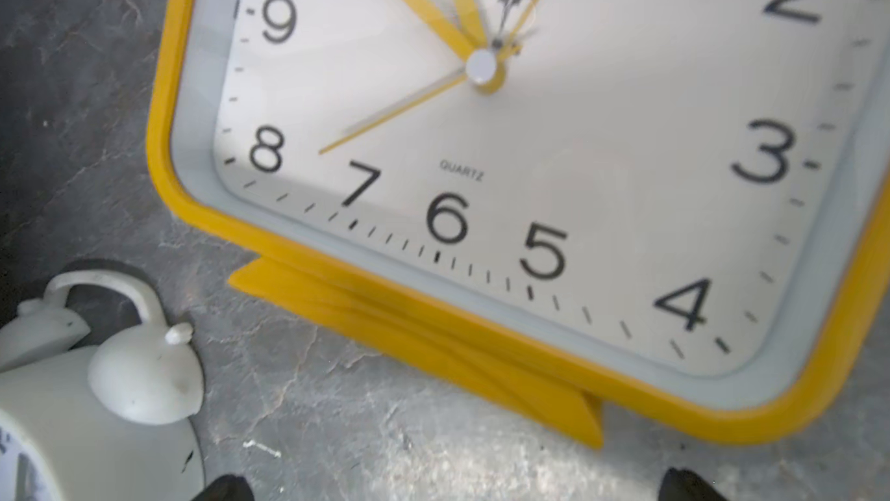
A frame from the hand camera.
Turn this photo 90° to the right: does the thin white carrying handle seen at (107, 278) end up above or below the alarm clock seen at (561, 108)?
above
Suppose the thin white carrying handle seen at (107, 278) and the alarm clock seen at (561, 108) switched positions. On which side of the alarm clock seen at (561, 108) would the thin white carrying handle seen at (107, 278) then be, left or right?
right
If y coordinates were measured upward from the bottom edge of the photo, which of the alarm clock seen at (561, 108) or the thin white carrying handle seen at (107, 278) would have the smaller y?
the thin white carrying handle
